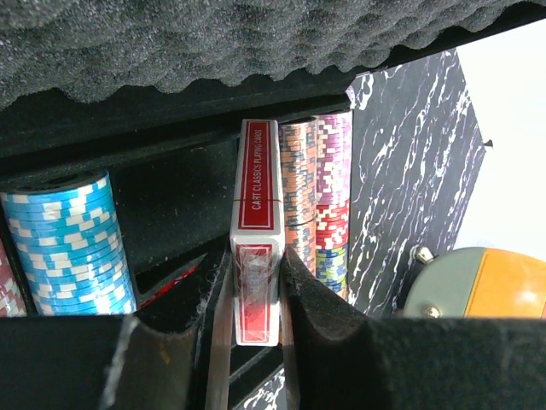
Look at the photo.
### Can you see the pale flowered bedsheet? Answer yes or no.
no

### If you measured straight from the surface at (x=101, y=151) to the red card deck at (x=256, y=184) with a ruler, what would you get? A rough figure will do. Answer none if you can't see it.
Taking depth into account, the surface at (x=101, y=151) and the red card deck at (x=256, y=184) are 0.06 meters apart.

